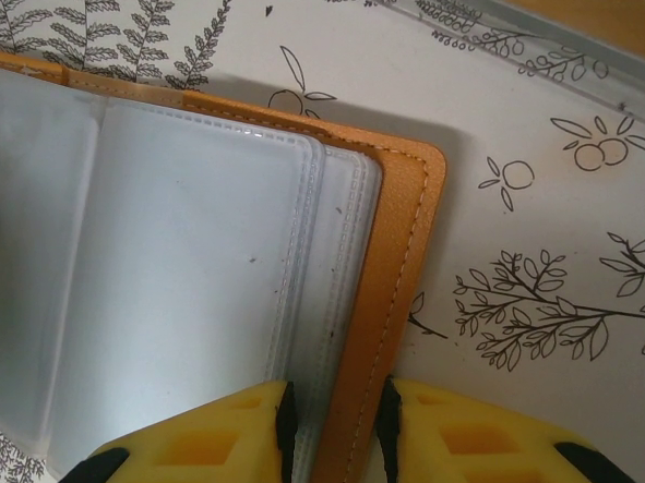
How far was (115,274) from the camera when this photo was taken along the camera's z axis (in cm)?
10.4

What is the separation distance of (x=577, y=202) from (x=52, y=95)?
124mm

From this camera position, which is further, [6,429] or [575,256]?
[6,429]

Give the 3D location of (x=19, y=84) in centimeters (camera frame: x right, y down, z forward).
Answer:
(-8.0, -4.2, 11.3)

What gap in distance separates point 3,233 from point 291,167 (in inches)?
3.53

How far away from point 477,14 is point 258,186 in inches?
2.17

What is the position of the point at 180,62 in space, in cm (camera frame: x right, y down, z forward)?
(-3.5, -4.4, 10.5)

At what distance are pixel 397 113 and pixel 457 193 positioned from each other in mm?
21

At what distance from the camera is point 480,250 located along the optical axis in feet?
0.280

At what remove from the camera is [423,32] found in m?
0.086

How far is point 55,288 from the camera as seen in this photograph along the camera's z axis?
11.2 cm

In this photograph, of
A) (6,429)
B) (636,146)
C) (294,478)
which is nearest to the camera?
(636,146)

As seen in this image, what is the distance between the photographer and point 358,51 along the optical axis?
91 millimetres

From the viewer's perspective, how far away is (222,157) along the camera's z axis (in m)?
0.090

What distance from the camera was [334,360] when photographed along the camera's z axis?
9.0 cm

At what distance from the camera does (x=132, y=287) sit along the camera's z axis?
10.2 centimetres

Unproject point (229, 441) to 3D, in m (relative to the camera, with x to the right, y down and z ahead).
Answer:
(-0.015, 0.033, 0.071)

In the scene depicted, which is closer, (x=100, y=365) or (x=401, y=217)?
(x=401, y=217)

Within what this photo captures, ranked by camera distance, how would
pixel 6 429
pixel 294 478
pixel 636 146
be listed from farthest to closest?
pixel 6 429 → pixel 294 478 → pixel 636 146

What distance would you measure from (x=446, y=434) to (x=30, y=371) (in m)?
0.111

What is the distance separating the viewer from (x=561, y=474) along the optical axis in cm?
5.5

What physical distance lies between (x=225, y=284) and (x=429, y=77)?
6.1 centimetres

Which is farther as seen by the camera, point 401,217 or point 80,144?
point 80,144
